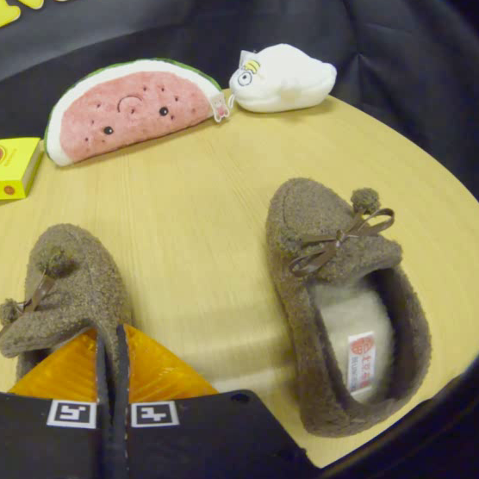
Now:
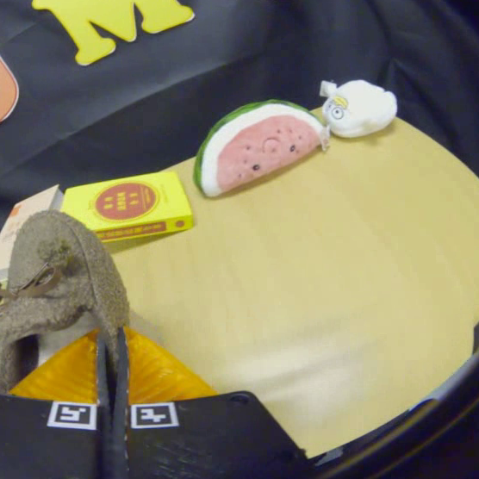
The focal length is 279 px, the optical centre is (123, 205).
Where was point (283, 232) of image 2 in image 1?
[110, 210]
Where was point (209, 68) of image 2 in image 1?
[114, 35]
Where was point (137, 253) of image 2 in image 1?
out of view
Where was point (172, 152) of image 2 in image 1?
hidden
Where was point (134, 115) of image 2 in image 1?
[25, 82]
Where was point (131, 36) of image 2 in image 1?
[38, 4]
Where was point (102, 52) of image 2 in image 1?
[6, 19]
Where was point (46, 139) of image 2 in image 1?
out of view
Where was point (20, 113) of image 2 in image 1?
out of view
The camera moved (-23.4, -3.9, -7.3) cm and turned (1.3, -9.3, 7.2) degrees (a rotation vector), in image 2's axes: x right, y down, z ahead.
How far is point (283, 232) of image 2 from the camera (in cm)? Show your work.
In image 1: (110, 210)
Lens distortion: too large to triangulate
Depth ~ 41.9 cm
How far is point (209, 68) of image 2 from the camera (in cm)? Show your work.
In image 1: (114, 35)
Lens distortion: too large to triangulate
Depth ~ 66.8 cm
